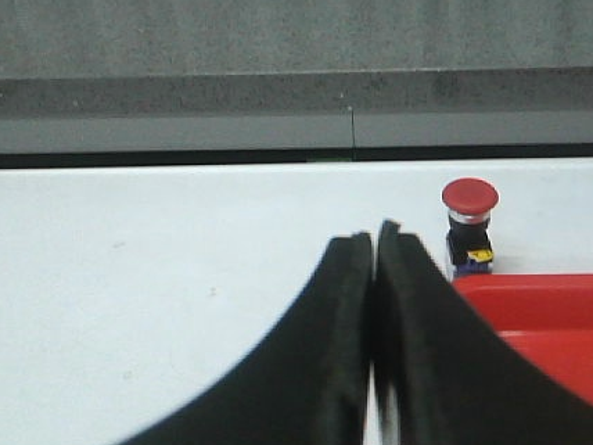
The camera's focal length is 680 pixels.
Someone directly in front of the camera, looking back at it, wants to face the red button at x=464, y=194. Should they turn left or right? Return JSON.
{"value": "left"}

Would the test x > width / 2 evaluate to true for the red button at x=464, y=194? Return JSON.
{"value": "yes"}

